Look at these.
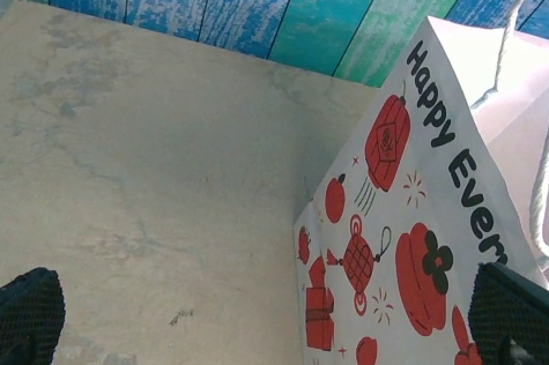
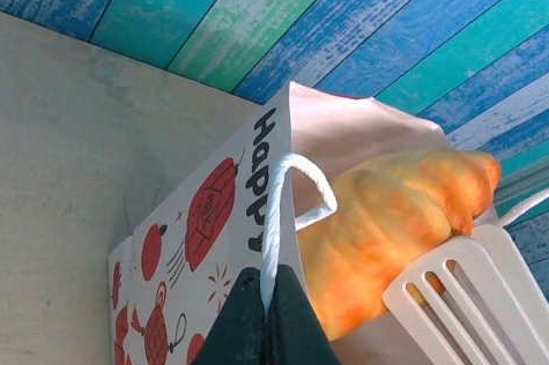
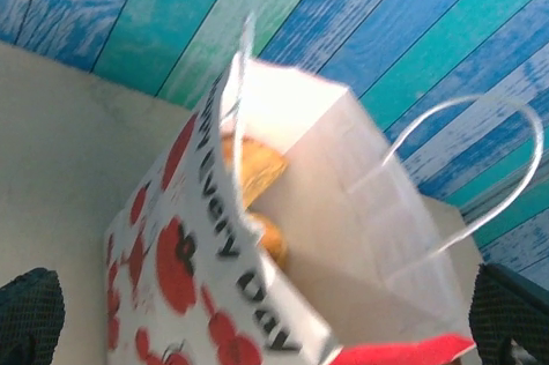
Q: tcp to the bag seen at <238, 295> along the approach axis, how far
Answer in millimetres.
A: around 90 millimetres
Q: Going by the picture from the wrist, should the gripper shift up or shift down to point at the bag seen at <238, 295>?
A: down
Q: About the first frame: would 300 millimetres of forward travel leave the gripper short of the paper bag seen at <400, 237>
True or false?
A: false
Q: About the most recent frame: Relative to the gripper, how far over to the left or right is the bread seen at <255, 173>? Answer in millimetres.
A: 8 millimetres to the left
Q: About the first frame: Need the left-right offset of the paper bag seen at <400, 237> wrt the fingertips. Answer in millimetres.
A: 77 millimetres to the right
